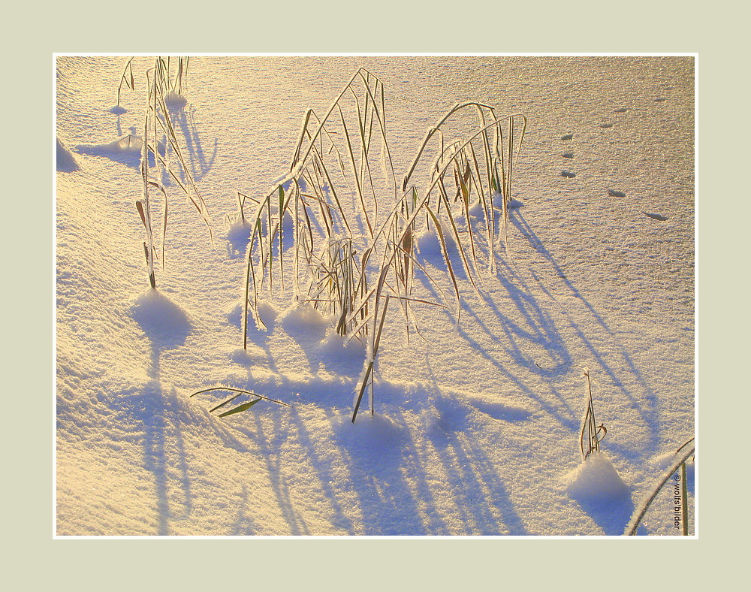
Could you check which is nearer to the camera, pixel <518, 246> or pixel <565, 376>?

pixel <565, 376>

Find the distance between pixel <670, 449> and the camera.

7.7ft

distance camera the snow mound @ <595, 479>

7.2ft

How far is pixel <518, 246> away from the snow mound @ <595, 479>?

3.9ft

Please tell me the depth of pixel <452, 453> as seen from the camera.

7.6ft

